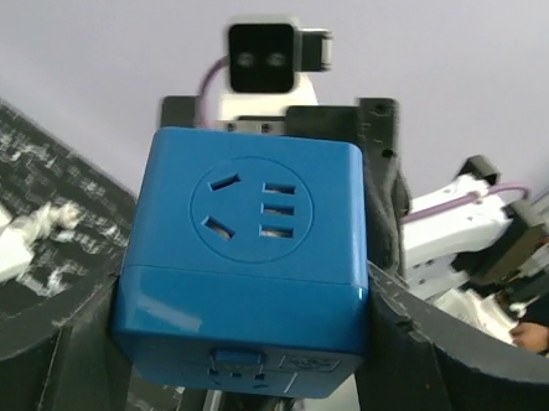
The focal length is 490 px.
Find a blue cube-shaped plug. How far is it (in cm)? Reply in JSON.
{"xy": [242, 291], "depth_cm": 11.1}
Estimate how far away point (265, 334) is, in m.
0.107
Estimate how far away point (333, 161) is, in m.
0.128
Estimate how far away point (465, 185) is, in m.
0.461
